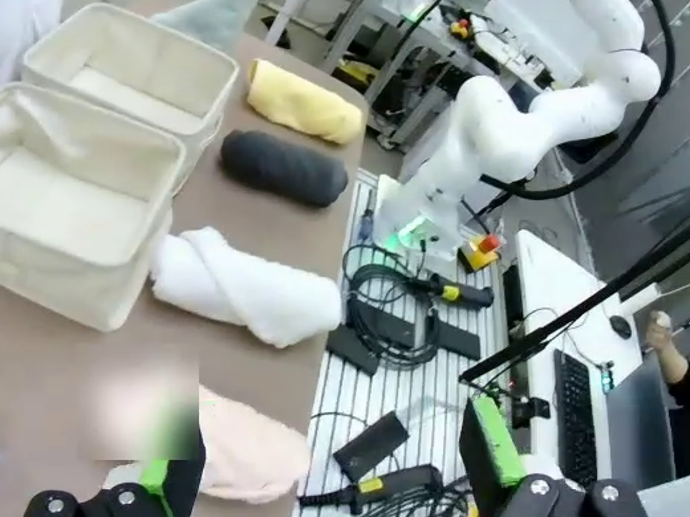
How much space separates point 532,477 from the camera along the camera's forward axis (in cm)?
9.8

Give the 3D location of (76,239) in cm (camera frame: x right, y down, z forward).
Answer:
(-34.4, -2.8, 55.3)

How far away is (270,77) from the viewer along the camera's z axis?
835mm

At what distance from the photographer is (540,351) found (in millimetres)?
1065

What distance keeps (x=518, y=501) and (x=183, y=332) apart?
54.2 centimetres

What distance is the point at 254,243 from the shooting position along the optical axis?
70.9 centimetres

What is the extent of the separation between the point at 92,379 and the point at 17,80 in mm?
483

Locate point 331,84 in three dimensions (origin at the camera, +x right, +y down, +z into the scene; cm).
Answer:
(-2.9, -40.3, 106.3)

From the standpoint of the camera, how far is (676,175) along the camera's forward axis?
279.3 centimetres

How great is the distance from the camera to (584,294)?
130.4cm

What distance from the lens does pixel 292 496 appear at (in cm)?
52.9

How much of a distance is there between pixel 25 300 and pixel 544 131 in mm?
856

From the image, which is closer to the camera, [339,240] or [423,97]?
[339,240]

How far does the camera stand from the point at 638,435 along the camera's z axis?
950 mm

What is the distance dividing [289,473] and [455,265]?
0.739 m

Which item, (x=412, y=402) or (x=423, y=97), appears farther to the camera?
(x=423, y=97)

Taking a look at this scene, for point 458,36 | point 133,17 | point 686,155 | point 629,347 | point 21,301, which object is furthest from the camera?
point 686,155

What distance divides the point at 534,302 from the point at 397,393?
48.7cm

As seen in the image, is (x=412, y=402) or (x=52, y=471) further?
(x=412, y=402)

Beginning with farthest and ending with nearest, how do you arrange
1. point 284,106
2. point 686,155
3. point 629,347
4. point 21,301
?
point 686,155, point 629,347, point 284,106, point 21,301

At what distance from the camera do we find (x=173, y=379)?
534 mm

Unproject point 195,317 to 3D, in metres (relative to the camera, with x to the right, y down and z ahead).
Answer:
(-0.191, 0.075, 0.595)

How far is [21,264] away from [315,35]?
10.795 ft
